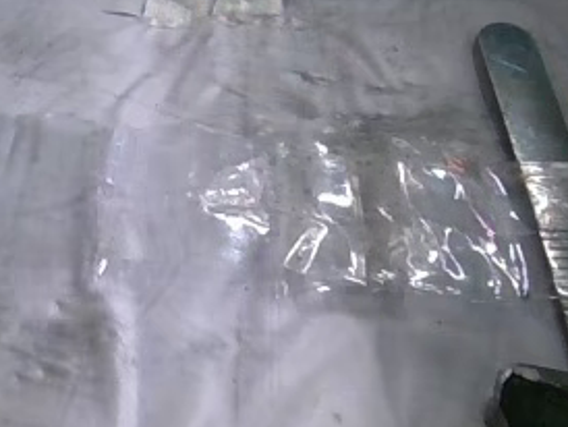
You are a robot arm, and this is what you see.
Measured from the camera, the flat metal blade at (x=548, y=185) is 0.139 m away.
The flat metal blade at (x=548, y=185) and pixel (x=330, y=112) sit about 0.037 m from each other.
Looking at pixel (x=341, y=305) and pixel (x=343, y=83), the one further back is pixel (x=343, y=83).
